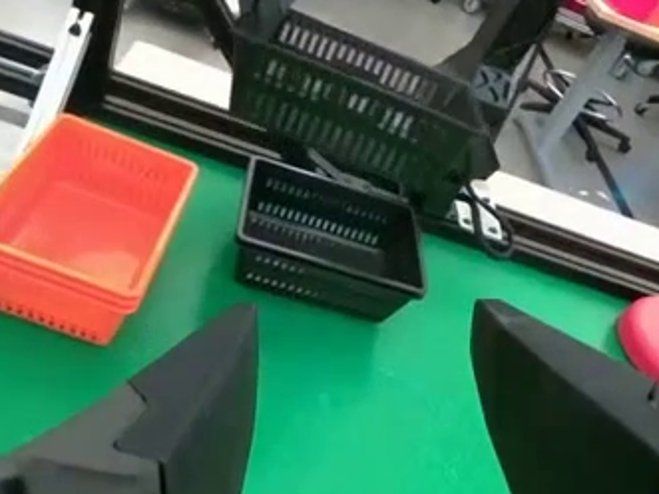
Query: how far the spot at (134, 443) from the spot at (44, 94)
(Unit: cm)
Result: About 51.8 cm, straight-line.
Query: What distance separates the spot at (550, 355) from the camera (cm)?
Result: 8.4 cm.
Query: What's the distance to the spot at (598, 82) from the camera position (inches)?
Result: Roughly 95.6 in from the viewpoint.
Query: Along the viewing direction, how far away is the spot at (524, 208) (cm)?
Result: Looks like 74.4 cm.
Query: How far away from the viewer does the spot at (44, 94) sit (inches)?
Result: It's 20.1 in away.
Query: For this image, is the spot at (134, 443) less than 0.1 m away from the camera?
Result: yes
